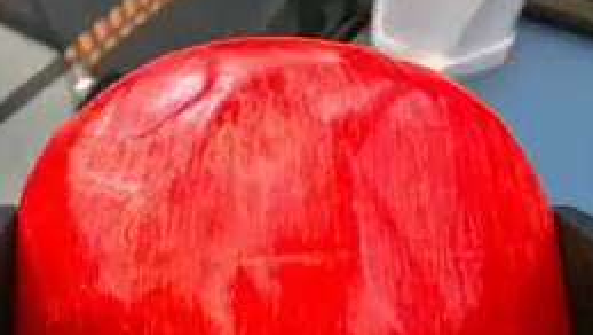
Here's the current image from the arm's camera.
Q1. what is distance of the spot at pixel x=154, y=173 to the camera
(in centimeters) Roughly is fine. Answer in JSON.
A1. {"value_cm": 9}

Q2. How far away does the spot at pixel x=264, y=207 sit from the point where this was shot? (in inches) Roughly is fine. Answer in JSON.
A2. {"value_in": 3}

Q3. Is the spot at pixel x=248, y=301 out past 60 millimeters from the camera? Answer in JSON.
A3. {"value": true}

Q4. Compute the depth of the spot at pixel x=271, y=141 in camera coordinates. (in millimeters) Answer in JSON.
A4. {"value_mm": 87}

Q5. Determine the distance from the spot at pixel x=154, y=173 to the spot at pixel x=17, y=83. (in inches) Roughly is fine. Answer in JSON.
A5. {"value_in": 82}

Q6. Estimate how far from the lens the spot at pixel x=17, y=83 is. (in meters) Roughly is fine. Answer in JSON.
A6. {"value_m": 2.00}

